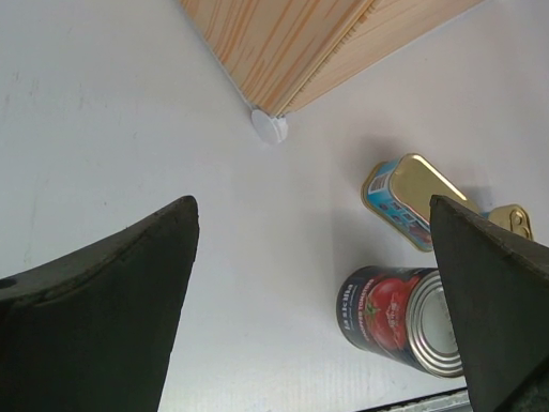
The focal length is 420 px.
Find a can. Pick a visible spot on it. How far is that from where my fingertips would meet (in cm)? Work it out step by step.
Where the fingertips would meet: pixel (312, 209), depth ≈ 14.9 cm
Can: pixel (393, 311), depth ≈ 29.0 cm
Forward = object depth − fingertip depth = 29.0 − 14.9 = 14.1 cm
Right of the fingertips ≈ 5.4 cm
Down from the fingertips ≈ 9.0 cm
Distance = √(forward² + right² + down²) = √(14.1² + 5.4² + 9.0²) = 17.6 cm
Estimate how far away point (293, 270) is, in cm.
36.1
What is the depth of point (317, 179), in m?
0.390
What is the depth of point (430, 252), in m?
0.420
